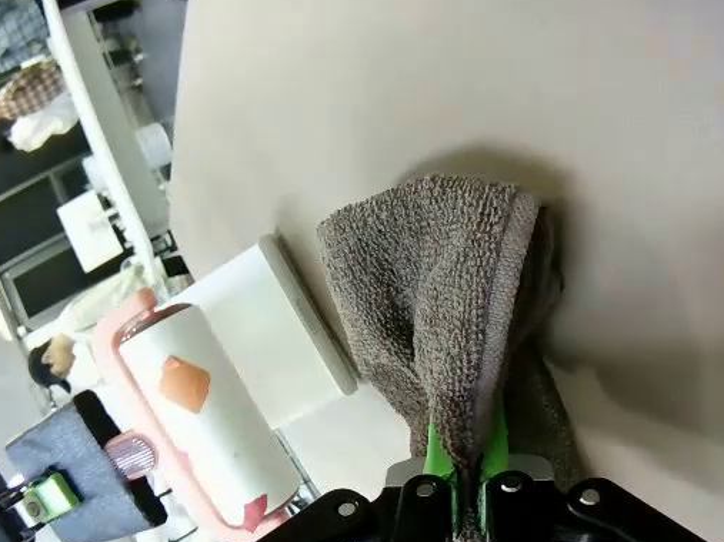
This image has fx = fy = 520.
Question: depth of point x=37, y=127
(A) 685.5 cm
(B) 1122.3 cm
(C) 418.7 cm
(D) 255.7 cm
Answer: C

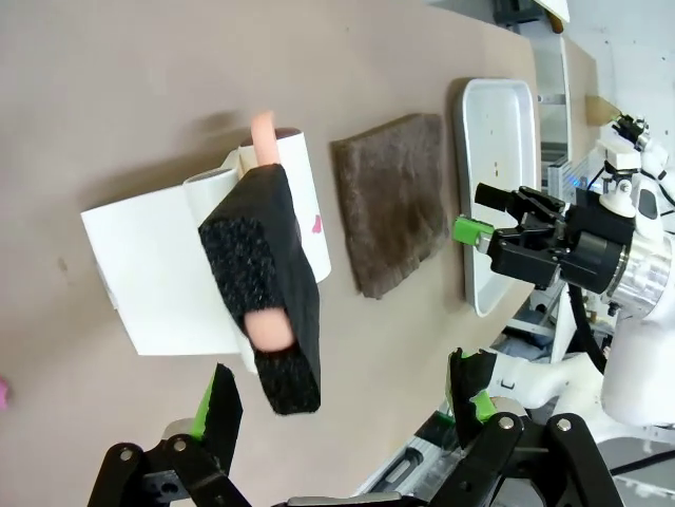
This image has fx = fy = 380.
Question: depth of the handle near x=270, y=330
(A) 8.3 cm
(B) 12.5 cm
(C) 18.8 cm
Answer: B

